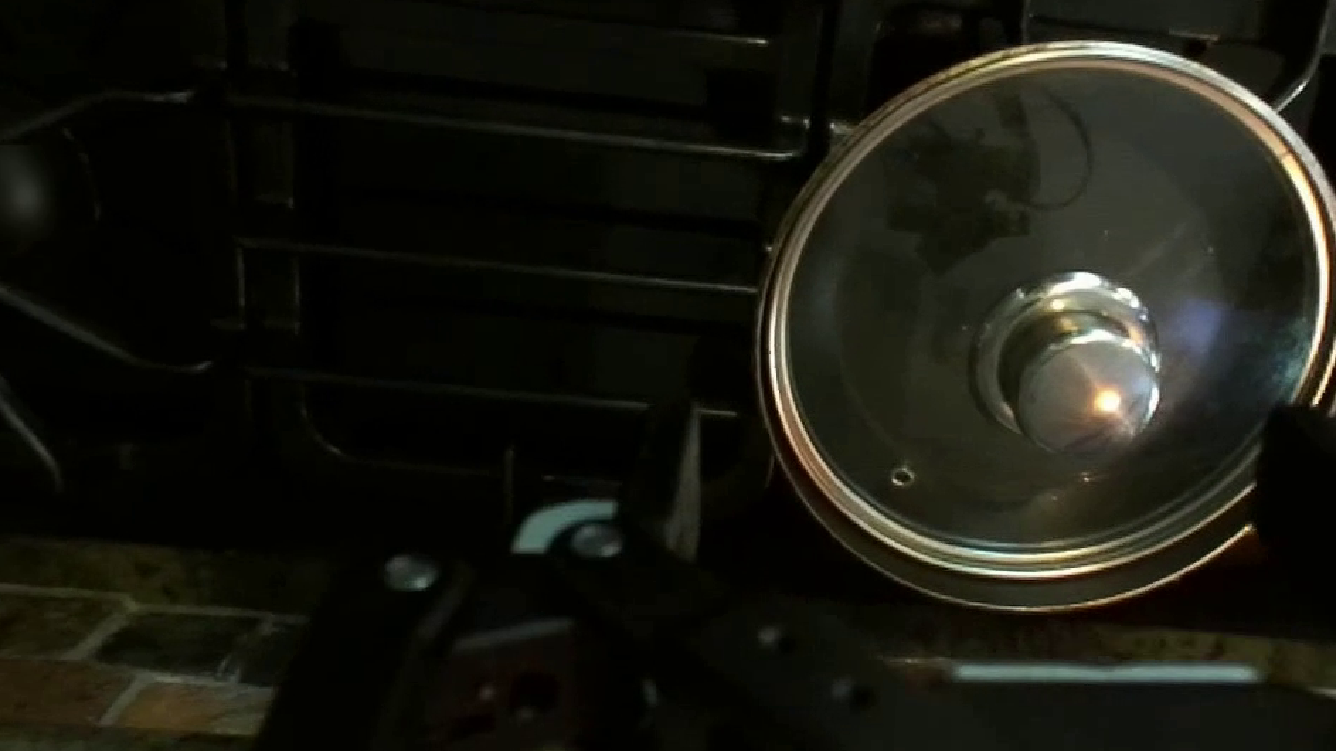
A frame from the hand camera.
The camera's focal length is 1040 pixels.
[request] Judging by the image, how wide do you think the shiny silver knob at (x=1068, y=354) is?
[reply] 5.7 centimetres
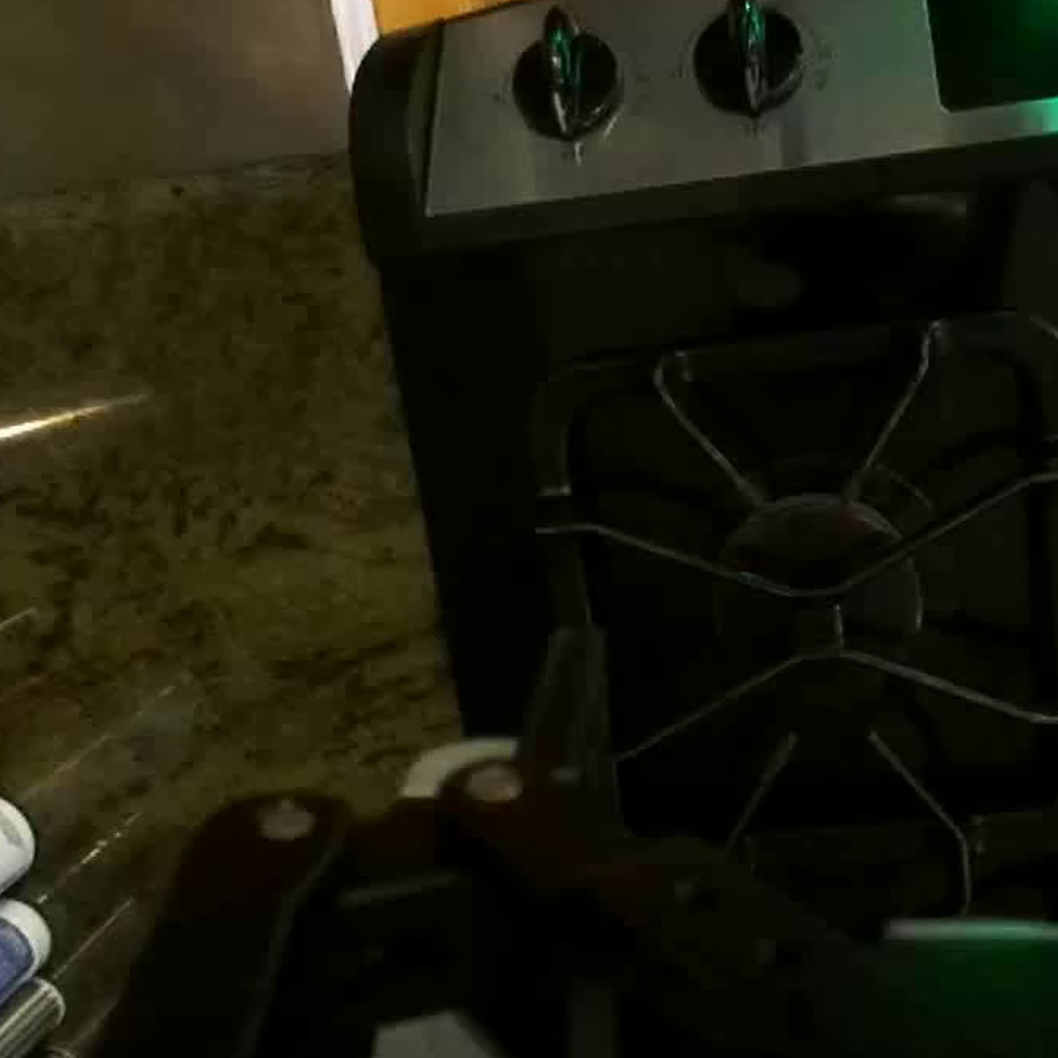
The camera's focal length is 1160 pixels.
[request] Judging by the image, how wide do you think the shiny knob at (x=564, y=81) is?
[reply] 4.4 centimetres
